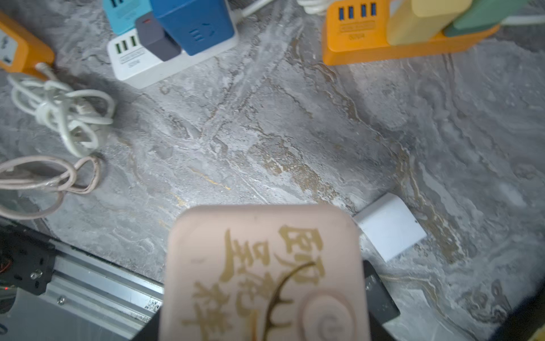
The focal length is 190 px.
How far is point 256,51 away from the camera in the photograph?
9.66 inches

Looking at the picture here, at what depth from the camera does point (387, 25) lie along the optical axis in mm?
192

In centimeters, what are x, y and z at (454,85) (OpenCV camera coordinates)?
(21.9, -8.7, 21.9)

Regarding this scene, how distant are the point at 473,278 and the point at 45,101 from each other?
54.2cm

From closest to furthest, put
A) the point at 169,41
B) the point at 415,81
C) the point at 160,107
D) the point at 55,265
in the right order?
the point at 169,41 < the point at 415,81 < the point at 160,107 < the point at 55,265

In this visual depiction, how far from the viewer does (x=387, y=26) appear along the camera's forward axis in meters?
0.194

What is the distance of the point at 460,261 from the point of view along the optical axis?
223mm

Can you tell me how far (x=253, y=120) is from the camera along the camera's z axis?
24.8 centimetres

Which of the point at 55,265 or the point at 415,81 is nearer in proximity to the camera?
the point at 415,81

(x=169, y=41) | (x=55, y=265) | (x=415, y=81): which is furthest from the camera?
(x=55, y=265)

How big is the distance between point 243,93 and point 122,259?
0.920ft

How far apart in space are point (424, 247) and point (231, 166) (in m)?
0.254

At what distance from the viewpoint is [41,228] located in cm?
29.3

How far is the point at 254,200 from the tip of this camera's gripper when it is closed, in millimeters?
157

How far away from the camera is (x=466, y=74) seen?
218mm

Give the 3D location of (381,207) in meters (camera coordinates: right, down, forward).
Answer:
(0.128, 0.041, 0.208)

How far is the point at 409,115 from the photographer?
0.226 meters

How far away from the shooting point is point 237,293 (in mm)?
51

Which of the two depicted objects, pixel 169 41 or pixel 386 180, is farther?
pixel 386 180

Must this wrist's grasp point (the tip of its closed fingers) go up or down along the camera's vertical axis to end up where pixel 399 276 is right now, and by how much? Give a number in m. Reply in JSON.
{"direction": "down", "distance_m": 0.073}

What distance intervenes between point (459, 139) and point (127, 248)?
0.449 metres

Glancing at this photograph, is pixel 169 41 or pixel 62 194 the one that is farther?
pixel 62 194

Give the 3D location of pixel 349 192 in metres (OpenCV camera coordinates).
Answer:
(0.105, 0.029, 0.236)

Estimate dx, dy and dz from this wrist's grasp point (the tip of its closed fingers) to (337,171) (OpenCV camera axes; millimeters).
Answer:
(89, -46, 142)

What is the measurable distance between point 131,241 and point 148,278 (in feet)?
0.180

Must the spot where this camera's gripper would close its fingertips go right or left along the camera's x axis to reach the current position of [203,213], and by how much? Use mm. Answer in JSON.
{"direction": "left", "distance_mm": 19}

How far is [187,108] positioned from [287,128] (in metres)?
0.138
